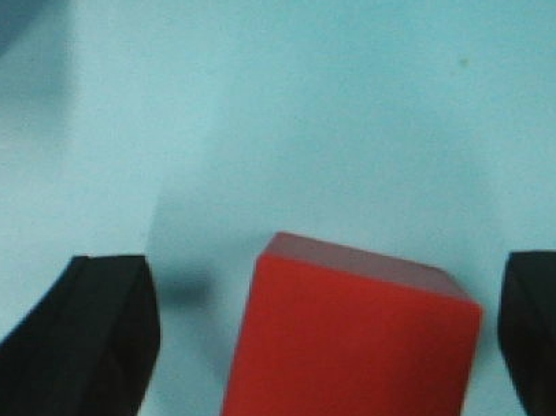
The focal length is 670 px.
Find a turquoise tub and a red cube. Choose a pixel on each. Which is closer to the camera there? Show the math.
Turquoise tub: pixel (356, 18), depth ≈ 14.7 cm
Red cube: pixel (345, 359), depth ≈ 10.7 cm
Comparison: 10.7 < 14.7
Answer: red cube
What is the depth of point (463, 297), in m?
0.109
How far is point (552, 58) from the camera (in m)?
0.148
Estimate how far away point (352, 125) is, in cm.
14.6
